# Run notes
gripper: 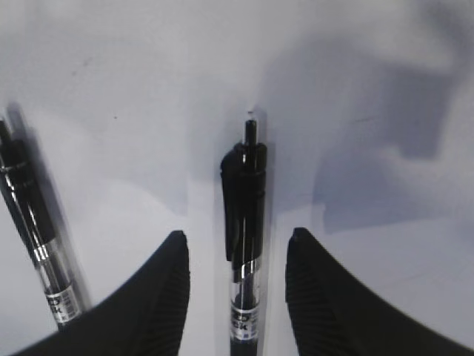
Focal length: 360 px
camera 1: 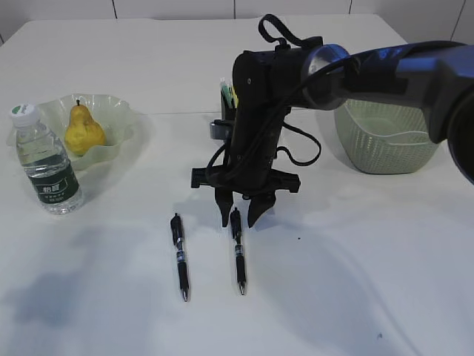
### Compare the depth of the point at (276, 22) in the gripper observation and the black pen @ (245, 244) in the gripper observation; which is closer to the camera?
That's the point at (276, 22) in the gripper observation.

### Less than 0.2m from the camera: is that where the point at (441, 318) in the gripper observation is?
yes

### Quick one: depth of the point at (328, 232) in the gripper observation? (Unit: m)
About 0.136m.

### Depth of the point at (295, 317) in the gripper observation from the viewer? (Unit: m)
That's 0.106m.

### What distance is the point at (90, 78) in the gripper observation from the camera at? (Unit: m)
That's 0.127m.

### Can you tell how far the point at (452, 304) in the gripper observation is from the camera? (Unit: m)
Close to 0.139m.

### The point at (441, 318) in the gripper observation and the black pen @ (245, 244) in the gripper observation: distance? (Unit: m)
I'd say 0.083m.

